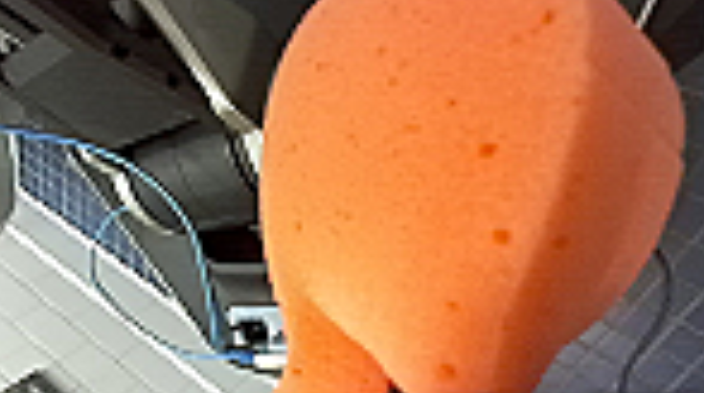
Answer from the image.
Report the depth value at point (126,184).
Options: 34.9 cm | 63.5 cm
34.9 cm
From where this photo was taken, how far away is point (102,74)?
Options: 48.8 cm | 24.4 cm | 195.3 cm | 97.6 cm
24.4 cm
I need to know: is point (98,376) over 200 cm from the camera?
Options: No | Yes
No
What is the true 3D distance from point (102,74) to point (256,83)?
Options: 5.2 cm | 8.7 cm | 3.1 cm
8.7 cm
